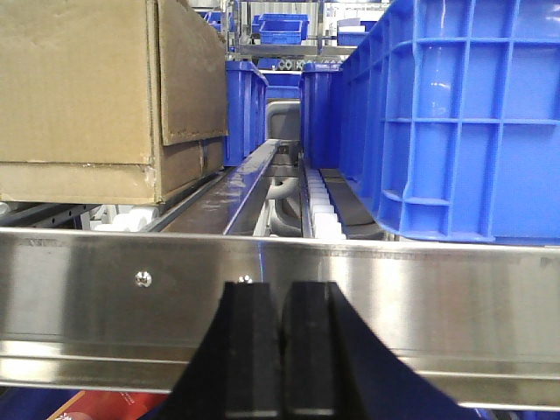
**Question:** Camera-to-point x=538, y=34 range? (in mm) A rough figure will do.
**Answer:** 271 millimetres

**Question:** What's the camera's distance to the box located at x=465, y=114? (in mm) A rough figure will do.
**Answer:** 287 millimetres

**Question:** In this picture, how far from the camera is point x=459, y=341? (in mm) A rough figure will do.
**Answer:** 247 millimetres

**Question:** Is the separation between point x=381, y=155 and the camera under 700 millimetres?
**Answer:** Yes

